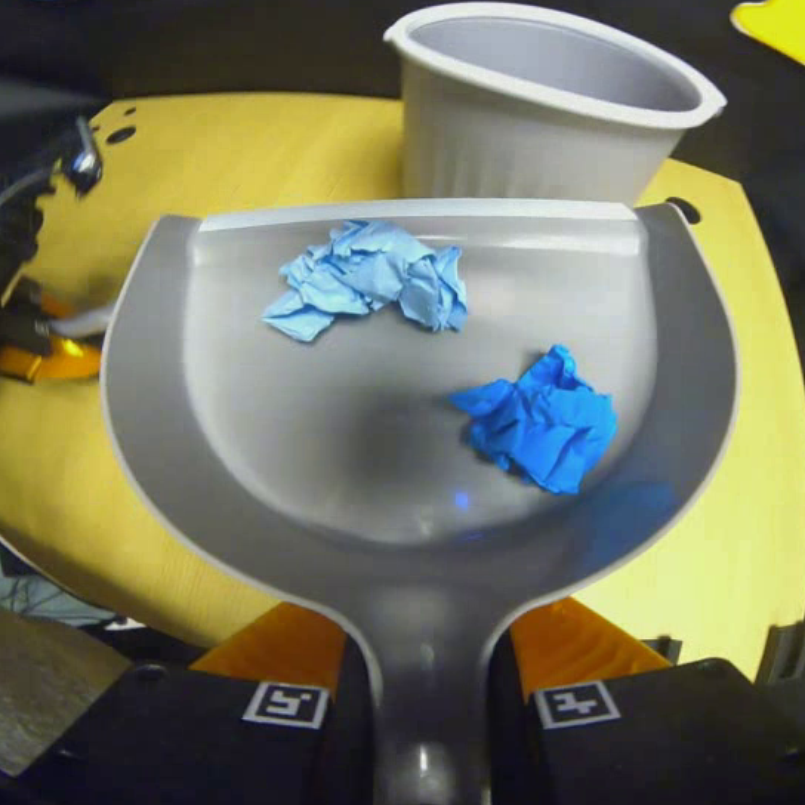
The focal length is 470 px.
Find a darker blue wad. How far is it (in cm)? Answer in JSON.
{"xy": [542, 419], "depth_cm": 15.3}
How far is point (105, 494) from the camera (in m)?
0.263
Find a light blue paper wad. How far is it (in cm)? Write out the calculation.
Pixel: (366, 274)
Edges: (285, 284), (459, 272)
Size in the image = √((459 - 285)² + (284 - 272)²) = 174 px
Physical size ≈ 6.6 cm
Depth = focal length × physical size / size in the image = 470 × 6.6 / 174 = 17.8 cm
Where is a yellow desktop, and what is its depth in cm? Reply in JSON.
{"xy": [746, 514], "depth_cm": 28.0}
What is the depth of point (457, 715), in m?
0.075
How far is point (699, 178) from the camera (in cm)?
47.5
